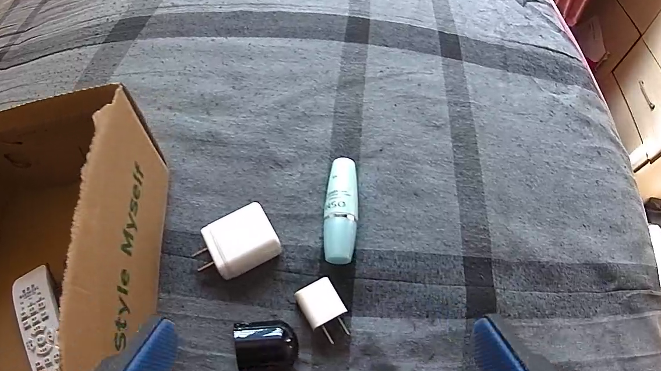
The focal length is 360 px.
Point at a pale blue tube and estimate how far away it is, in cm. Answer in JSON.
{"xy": [341, 212], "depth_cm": 27.5}
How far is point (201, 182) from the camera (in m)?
0.300
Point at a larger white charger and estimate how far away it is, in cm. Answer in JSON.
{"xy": [242, 240], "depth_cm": 25.9}
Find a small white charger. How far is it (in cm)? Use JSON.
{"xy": [321, 304], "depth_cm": 24.4}
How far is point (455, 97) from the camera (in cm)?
35.8
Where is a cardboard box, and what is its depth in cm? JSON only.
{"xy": [116, 229], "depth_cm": 19.3}
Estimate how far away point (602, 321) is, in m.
0.252
